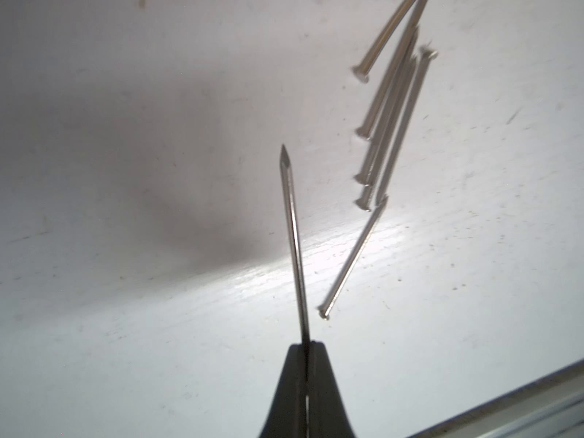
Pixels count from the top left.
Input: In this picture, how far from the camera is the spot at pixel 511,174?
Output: approx. 5.5 in
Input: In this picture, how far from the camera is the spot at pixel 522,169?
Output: approx. 5.5 in
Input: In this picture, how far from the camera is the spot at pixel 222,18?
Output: approx. 4.1 in
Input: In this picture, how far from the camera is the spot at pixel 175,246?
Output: approx. 5.0 in
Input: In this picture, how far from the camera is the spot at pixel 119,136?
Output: approx. 4.4 in
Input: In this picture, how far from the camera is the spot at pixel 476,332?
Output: approx. 6.7 in
